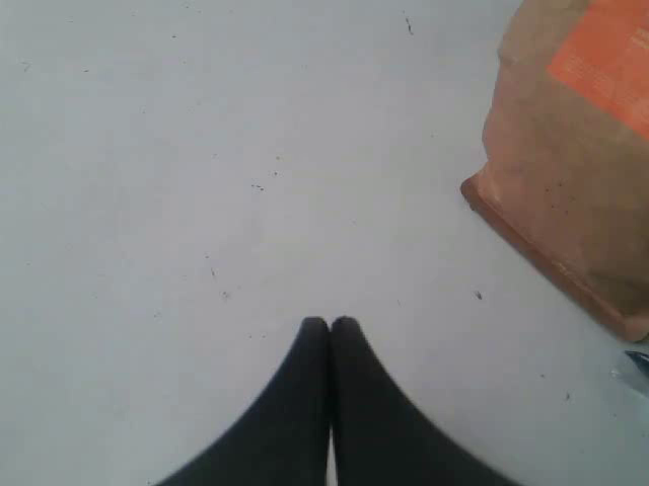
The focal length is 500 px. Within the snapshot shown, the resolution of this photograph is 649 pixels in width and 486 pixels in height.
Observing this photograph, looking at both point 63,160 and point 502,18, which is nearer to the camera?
point 63,160

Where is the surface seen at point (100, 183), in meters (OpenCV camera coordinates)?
(-0.145, -0.024, 0.328)

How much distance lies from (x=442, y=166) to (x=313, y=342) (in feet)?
0.825

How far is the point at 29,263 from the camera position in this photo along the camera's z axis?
284mm

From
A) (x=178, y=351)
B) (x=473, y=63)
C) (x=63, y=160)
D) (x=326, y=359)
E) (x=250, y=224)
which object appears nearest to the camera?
(x=326, y=359)

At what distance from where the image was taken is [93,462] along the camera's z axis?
21.1 cm

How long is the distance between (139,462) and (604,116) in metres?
0.244

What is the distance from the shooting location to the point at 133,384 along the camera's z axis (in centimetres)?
23.3

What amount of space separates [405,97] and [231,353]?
240 millimetres

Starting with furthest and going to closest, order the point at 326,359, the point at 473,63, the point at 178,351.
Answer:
the point at 473,63 → the point at 178,351 → the point at 326,359

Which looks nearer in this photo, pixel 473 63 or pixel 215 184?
pixel 215 184

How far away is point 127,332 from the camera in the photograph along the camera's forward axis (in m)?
0.252

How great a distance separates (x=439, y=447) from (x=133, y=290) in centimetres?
23.3

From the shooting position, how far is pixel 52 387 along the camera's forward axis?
0.766ft

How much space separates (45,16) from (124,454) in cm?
45.1

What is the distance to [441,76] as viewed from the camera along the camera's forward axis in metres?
0.403

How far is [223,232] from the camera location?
296 mm

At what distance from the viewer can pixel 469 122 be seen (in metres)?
0.363

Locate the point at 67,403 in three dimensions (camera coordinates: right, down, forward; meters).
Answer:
(-0.115, 0.083, 0.228)

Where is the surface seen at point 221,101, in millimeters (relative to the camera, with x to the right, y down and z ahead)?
(-79, -93, 390)

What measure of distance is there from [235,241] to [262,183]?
0.051m

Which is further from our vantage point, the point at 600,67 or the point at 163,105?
the point at 163,105

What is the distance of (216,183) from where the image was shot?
0.326 m
